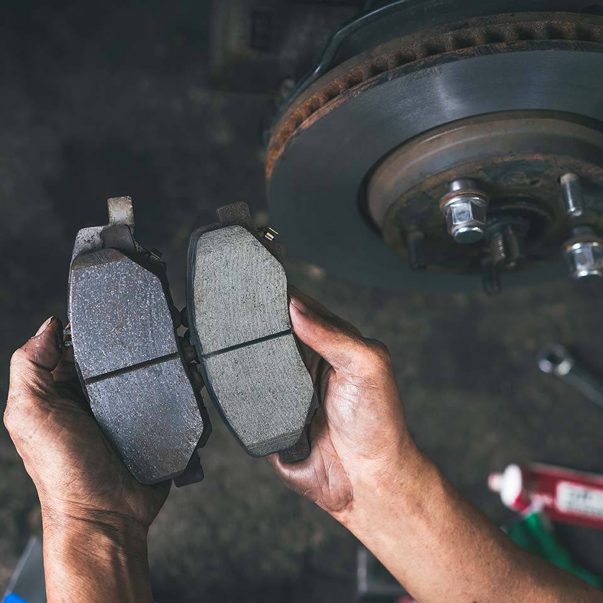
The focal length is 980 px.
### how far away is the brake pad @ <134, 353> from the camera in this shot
48.5 cm

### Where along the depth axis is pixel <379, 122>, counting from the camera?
51.7 cm

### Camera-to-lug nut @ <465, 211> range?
51.9 cm

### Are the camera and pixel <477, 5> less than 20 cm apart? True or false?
false

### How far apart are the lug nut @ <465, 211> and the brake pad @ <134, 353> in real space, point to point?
18.7 cm

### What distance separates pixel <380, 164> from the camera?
55.5 cm

